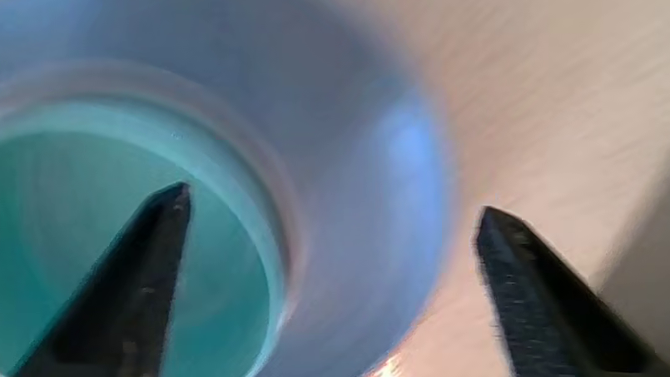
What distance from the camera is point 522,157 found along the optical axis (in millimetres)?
251

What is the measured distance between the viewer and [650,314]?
0.944ft

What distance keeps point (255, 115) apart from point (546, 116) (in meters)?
0.126

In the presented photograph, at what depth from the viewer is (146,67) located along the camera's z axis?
218mm

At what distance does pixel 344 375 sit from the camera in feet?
0.857

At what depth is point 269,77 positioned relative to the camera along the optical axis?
223mm

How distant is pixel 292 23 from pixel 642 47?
148 millimetres

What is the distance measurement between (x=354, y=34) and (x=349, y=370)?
0.156 metres

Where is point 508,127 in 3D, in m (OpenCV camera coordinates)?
(0.075, -0.026, 0.246)

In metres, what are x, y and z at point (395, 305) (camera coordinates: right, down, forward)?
(0.029, 0.056, 0.257)

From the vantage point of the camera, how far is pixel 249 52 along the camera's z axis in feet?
0.722

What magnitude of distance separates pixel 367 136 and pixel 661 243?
0.159 metres

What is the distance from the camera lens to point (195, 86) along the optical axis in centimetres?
22.1

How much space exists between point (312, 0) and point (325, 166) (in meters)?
0.066

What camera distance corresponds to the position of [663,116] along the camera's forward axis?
0.256 metres

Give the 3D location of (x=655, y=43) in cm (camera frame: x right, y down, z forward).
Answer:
(13.4, -6.0, 24.5)

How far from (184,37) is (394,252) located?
0.128m

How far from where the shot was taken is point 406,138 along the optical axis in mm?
236
